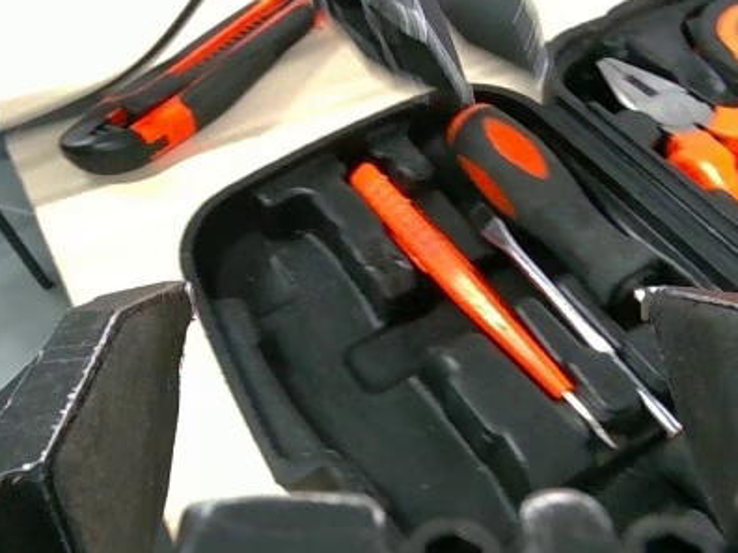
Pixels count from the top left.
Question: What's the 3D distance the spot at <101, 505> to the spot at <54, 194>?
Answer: 252 millimeters

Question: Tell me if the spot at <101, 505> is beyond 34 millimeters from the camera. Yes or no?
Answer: Yes

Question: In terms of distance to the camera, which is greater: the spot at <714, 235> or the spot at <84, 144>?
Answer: The spot at <84, 144>

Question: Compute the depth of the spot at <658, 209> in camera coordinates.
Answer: 235 millimeters

